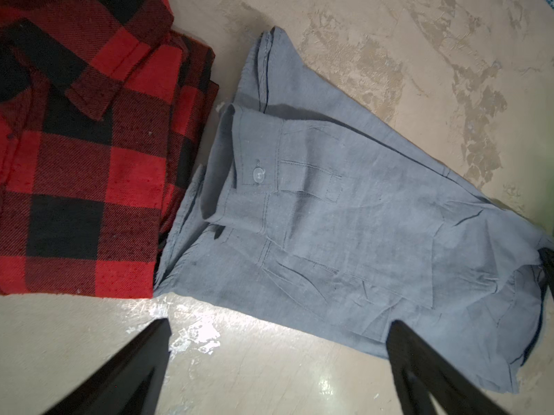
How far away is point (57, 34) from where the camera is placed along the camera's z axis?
13.4 centimetres

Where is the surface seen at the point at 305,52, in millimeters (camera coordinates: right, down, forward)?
(30, -154, 242)

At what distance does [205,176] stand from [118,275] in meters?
0.093

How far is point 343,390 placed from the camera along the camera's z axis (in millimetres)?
301

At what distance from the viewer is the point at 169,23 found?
17.9cm

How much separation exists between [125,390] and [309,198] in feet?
0.619

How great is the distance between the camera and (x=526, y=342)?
0.412m

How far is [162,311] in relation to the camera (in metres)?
0.219

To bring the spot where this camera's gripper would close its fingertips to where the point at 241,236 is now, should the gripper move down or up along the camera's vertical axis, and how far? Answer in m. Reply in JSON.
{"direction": "up", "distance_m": 0.023}

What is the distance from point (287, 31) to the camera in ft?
0.765

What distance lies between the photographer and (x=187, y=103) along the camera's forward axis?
0.615 feet

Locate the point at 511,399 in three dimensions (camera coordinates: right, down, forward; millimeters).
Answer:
(436, 333, 439)

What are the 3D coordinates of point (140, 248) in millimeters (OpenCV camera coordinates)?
(-100, 28, 172)

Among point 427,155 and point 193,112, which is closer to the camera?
point 193,112

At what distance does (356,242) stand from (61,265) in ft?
0.851

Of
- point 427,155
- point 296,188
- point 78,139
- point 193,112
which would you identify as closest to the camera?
point 78,139

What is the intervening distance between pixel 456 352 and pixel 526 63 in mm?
447

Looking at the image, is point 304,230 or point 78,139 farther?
point 304,230

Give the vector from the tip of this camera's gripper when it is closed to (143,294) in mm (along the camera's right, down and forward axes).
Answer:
(-102, 14, 85)

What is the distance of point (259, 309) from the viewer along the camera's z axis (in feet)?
0.794

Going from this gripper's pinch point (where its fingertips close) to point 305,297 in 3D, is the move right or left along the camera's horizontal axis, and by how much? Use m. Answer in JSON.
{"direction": "right", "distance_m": 0.031}

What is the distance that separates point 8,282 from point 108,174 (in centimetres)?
8.6

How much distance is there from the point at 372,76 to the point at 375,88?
0.042ft

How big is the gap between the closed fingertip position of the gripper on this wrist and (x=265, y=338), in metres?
0.183

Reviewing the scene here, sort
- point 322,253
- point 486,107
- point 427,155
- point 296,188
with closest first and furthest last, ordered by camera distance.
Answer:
point 296,188 → point 322,253 → point 427,155 → point 486,107

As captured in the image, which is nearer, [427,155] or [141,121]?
[141,121]

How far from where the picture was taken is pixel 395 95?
0.286 meters
